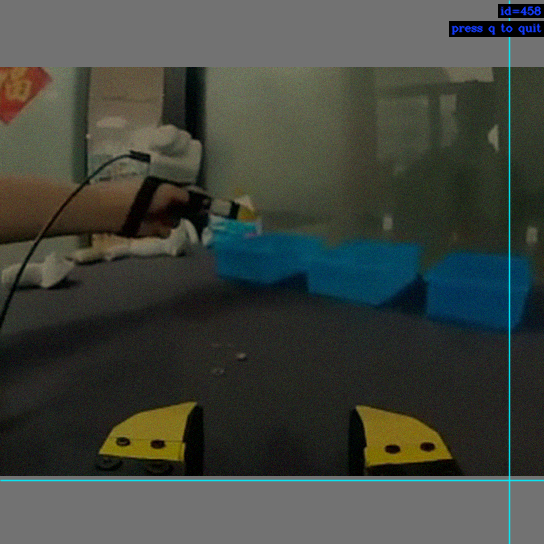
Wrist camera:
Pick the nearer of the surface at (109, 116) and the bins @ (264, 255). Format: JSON {"estimate": "bins @ (264, 255)"}
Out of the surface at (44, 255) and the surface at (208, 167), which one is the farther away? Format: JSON {"estimate": "surface at (44, 255)"}
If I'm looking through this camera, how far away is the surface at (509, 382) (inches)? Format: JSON {"estimate_in": 9.0}
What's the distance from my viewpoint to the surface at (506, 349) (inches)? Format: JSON {"estimate_in": 11.0}
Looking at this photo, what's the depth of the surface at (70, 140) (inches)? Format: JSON {"estimate_in": 60.9}
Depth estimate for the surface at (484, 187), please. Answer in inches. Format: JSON {"estimate_in": 21.6}
